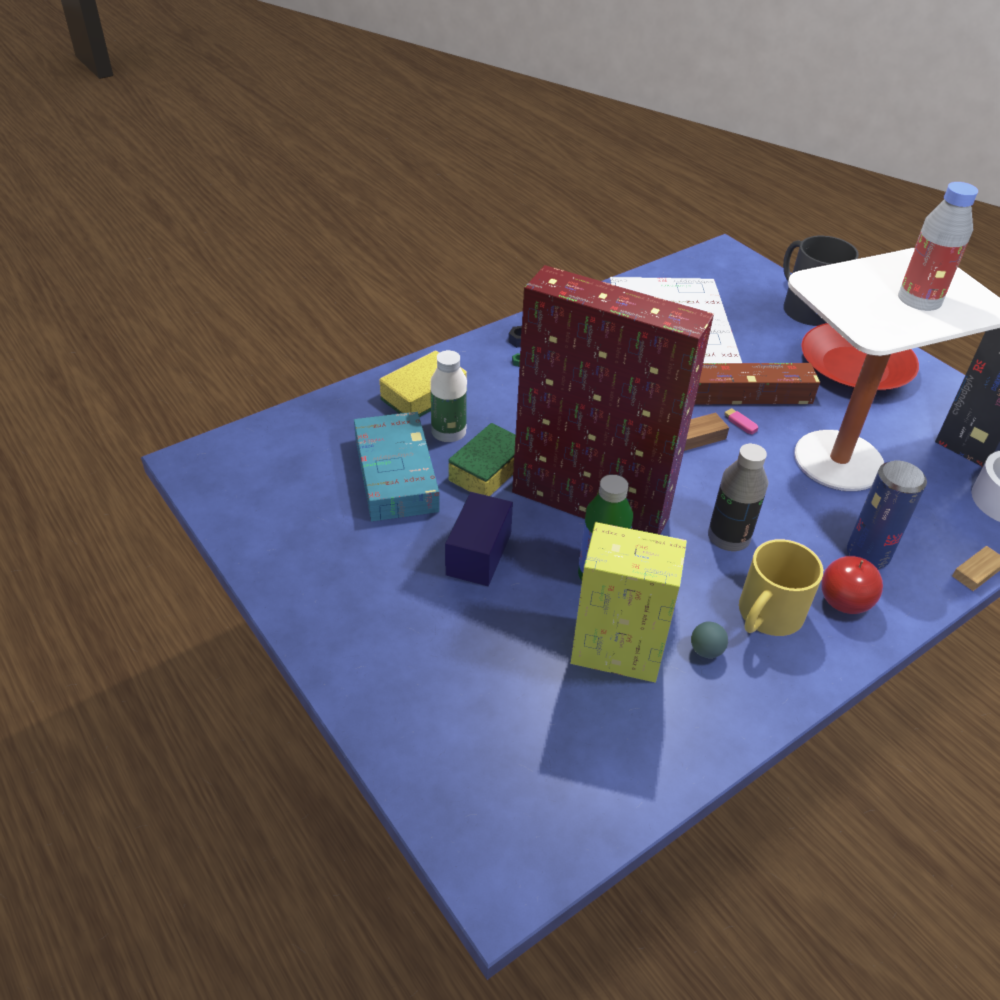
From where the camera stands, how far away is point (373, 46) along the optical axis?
4.049 m

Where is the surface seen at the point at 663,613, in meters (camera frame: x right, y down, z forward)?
(0.162, 0.112, 0.955)

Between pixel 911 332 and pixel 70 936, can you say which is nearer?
pixel 911 332

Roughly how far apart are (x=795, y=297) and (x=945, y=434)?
339 millimetres

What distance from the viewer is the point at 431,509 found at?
1.200 m

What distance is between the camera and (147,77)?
12.260 feet

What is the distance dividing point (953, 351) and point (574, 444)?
1.875 m

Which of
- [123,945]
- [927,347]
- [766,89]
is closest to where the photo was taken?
[123,945]

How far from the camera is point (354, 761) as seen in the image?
955mm

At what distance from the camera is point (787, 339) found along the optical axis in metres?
1.504

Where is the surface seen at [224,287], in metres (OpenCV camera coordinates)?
(-0.770, -0.594, 2.699)

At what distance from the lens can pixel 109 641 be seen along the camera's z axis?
181.9cm

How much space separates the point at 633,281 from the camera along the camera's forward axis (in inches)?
61.63

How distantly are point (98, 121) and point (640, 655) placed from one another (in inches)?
128.68

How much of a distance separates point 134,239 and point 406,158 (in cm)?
96.9

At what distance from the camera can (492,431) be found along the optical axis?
1.264 metres

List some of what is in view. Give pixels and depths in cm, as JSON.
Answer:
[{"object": "bottle", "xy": [939, 249], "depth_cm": 104.6}, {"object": "ball", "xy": [709, 639], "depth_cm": 103.3}]

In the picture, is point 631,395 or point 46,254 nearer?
point 631,395
